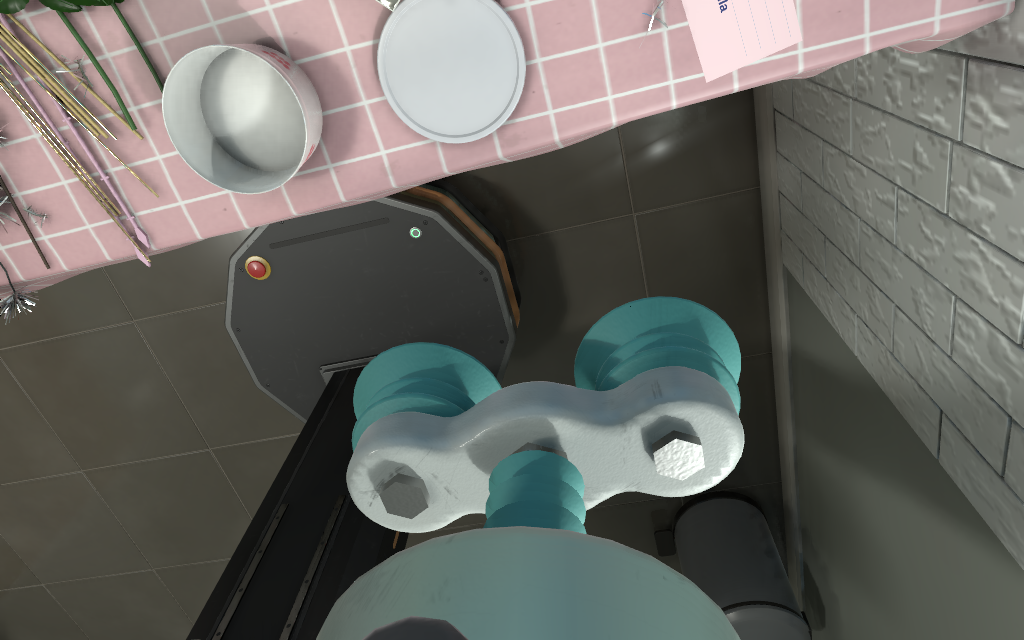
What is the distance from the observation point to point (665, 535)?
1723mm

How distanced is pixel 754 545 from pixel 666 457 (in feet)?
5.323

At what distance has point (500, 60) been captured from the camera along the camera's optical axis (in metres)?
0.512

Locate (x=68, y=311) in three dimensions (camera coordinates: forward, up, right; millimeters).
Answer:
(1549, 21, -1071)

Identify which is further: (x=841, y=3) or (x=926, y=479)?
(x=926, y=479)

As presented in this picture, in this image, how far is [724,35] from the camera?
500mm

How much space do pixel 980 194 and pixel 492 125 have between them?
17.27 inches

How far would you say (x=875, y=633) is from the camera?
1.156m

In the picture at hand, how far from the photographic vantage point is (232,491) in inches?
70.94

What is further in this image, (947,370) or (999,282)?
(947,370)

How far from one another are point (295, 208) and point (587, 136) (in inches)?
10.97

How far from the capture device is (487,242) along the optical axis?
121.2 centimetres

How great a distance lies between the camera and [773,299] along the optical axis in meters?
1.377

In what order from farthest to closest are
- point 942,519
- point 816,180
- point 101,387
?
point 101,387, point 816,180, point 942,519

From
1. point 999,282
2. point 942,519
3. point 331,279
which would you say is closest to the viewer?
point 999,282

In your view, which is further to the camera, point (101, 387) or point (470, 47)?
point (101, 387)

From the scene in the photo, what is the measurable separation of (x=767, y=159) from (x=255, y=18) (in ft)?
3.223

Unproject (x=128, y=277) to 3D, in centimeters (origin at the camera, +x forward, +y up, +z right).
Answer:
(149.4, 9.9, -89.4)

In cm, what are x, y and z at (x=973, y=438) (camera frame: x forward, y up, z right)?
(66.6, -12.3, 47.9)

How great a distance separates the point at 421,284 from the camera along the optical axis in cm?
117.3

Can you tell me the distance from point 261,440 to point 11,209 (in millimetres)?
1196

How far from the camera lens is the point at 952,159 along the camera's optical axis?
606 millimetres

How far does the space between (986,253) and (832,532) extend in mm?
917
